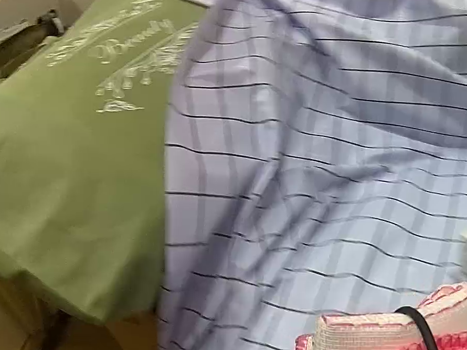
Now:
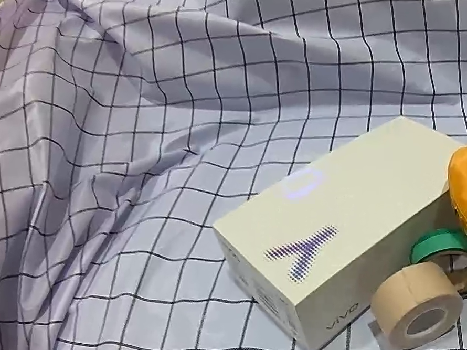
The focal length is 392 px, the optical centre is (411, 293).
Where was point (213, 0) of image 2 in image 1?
[422, 43]
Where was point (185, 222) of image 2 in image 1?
[398, 227]
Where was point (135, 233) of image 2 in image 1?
[352, 227]
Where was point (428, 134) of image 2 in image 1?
out of view
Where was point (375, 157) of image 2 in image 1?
out of view
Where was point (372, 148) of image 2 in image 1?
out of view
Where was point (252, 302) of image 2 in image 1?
out of view
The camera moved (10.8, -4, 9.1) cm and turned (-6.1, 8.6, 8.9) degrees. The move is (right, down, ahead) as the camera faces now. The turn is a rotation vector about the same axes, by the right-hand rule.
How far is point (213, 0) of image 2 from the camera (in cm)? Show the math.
Match in image 1: (422, 43)
Lens distortion: too large to triangulate
Depth ≈ 28.1 cm
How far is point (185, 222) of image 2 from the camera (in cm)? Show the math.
Match in image 1: (398, 227)
Lens distortion: too large to triangulate
Depth ≈ 29.1 cm
